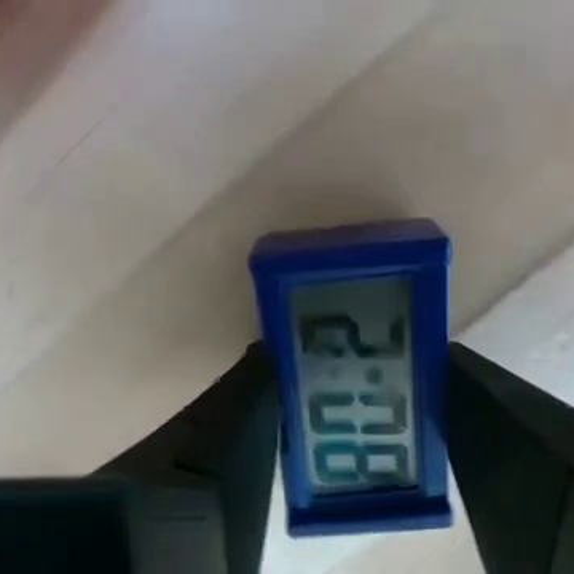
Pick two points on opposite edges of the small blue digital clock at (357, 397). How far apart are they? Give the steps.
Physical size ≈ 6.2 cm
Opposite edges: (347, 226), (365, 532)
Apparent size = √((365 − 347)² + (532 − 226)²) = 307 px
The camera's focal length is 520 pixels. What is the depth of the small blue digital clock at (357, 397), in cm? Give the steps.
Distance = focal length × physical size / apparent size = 520 × 6.2 / 307 = 10.5 cm
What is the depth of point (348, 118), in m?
0.100
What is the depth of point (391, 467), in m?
0.107
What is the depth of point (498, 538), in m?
0.079
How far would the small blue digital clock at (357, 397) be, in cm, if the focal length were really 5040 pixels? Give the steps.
Distance = focal length × physical size / apparent size = 5040 × 6.2 / 307 = 101.8 cm
